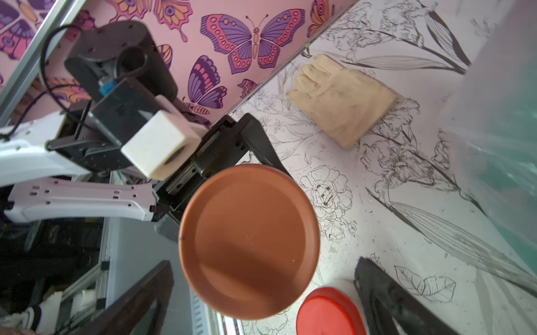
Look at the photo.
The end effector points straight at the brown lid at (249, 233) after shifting 0.4 inches left and 0.3 inches up.
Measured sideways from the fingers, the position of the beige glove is 6.6 inches right.
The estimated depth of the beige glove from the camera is 16.2 inches.
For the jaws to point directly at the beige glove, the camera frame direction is up.
